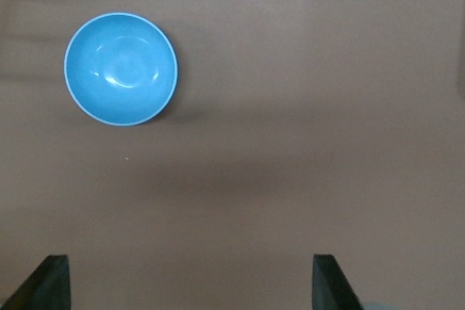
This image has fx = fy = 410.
Are my finger tips less than 23 cm off from the blue bowl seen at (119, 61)? (Y/N)

N

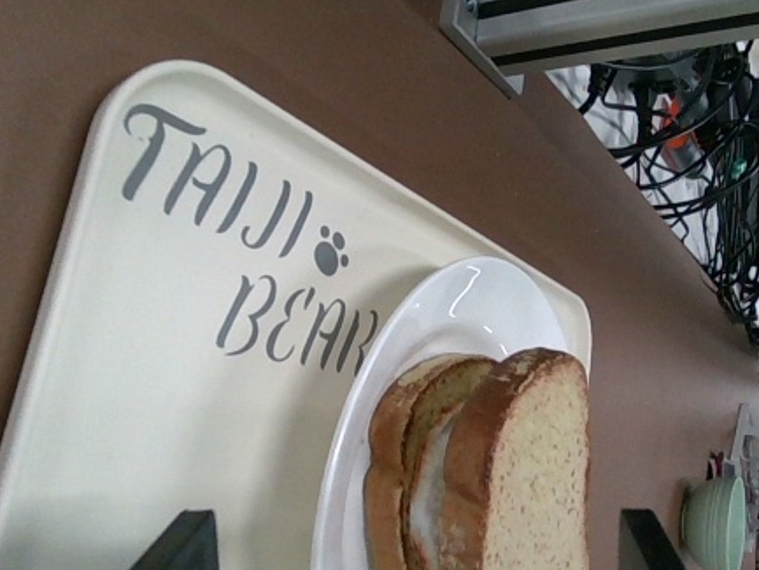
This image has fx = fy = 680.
Are my finger tips less than 32 cm off from the white plate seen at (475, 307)? (Y/N)

Y

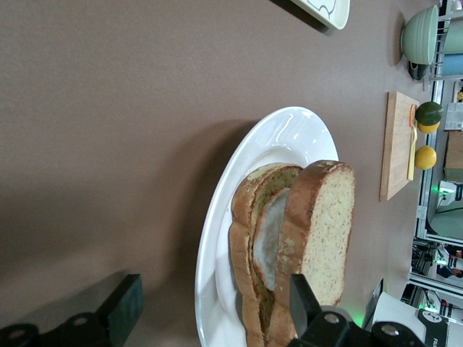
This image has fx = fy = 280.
Are my finger tips less than 7.3 cm off from the white plate seen at (291, 135)? (Y/N)

N

